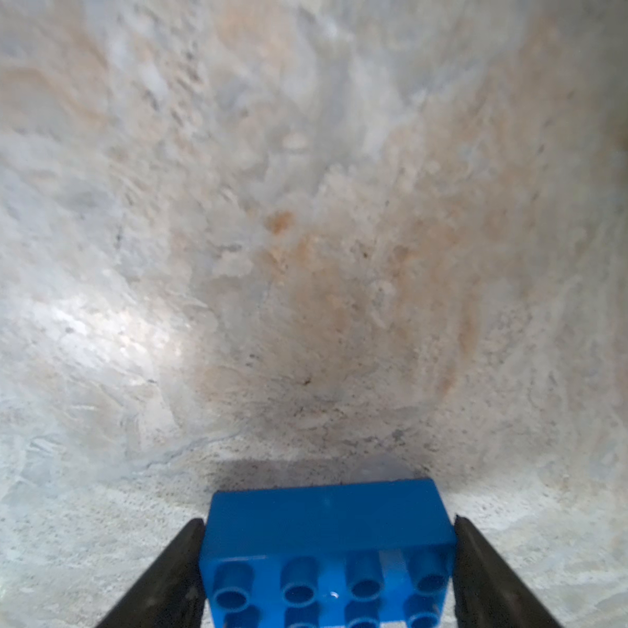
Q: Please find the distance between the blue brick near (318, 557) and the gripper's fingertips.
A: 1.3 centimeters
